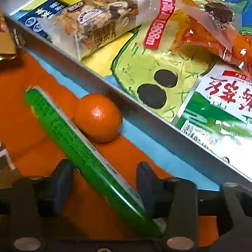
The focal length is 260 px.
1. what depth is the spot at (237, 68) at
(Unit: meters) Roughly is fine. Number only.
0.21
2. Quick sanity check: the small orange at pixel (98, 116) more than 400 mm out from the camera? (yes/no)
no
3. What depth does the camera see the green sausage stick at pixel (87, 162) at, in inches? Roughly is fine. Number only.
6
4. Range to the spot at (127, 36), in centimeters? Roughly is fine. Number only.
24
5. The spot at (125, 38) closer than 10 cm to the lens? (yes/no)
no
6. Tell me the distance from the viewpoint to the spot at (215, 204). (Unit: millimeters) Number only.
91
